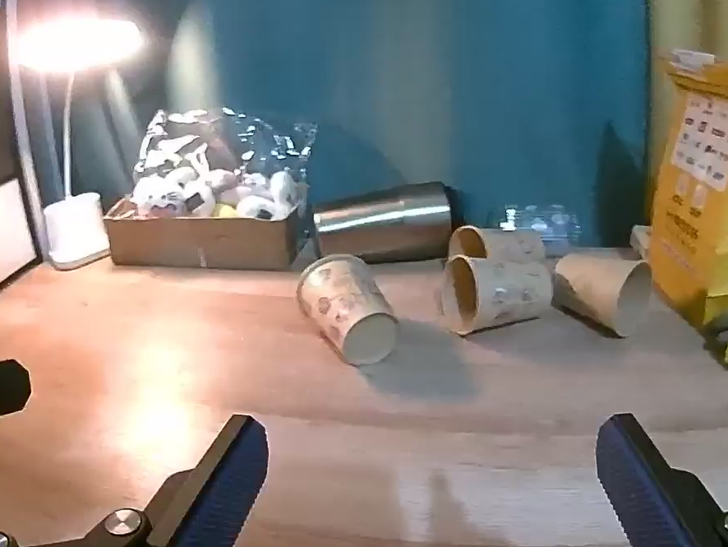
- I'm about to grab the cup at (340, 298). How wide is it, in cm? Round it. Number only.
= 6
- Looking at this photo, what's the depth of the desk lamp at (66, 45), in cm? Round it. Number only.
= 43
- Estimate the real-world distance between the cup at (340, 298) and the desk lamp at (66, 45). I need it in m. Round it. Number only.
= 0.46
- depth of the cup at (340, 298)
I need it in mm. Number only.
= 407
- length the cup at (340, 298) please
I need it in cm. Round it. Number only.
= 10
